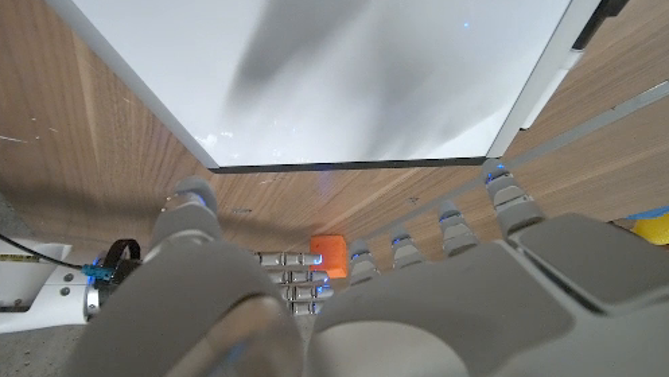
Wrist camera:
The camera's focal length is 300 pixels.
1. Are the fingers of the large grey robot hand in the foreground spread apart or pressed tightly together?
Spread apart
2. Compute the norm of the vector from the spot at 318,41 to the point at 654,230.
~68.0 cm
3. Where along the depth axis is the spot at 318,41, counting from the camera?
~17.5 cm
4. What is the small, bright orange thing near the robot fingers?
It is a small orange block-like object.
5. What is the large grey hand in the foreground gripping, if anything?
Nothing that can be seen
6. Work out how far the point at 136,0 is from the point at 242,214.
~29.6 cm
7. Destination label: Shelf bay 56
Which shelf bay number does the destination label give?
The label gives shelf bay 56.
